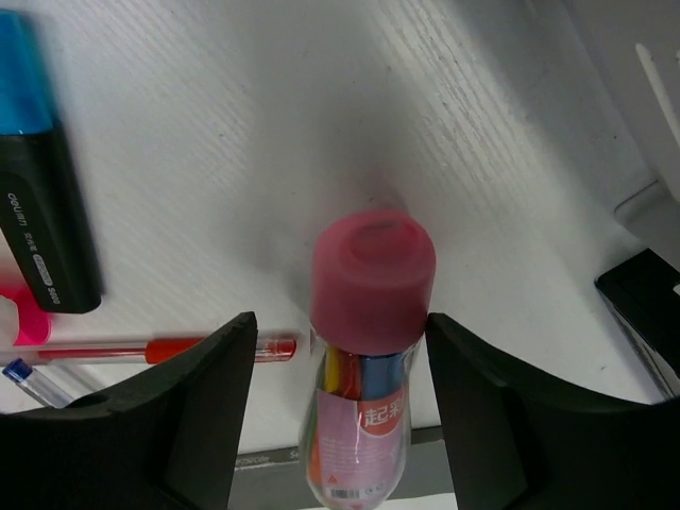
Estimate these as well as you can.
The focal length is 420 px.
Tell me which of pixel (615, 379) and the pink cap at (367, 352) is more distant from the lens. pixel (615, 379)
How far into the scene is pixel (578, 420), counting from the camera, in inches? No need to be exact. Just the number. 2
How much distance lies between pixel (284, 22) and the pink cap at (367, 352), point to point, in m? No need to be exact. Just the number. 0.10
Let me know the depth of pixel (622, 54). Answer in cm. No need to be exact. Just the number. 10
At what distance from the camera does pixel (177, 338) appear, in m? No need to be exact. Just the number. 0.18
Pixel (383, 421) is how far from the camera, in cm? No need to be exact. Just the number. 15
